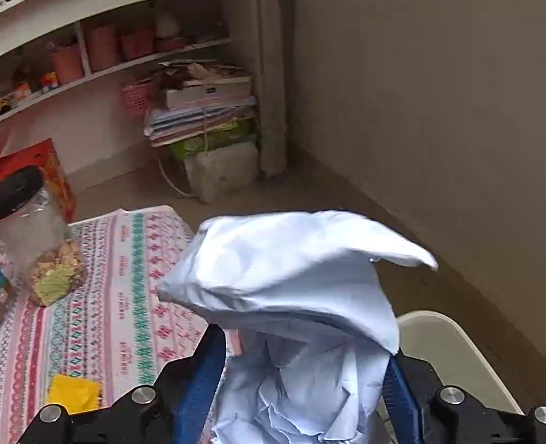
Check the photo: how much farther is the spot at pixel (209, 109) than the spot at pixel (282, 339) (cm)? 78.6
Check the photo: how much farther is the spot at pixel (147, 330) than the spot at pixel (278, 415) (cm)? 24.1
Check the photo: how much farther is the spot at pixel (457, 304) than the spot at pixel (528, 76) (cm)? 25.3
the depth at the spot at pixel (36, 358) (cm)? 30.3
